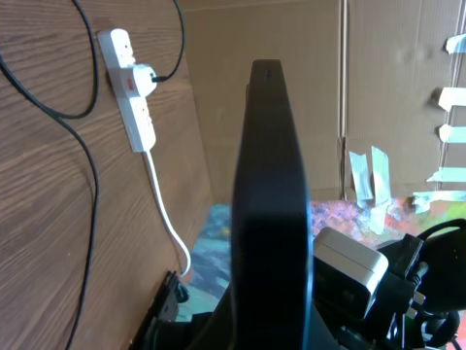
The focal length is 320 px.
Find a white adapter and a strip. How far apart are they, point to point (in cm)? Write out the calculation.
White adapter: pixel (130, 74), depth ≈ 50.2 cm
Strip: pixel (456, 96), depth ≈ 89.1 cm
Difference across the image ≈ 75.3 cm
Depth difference = 89.1 − 50.2 = 38.9 cm
Distance = √(difference across the image² + depth difference²) = √(75.3² + 38.9²) = 84.8 cm
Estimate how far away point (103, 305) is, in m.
0.471
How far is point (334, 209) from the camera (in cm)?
107.3
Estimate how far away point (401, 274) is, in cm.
17.1
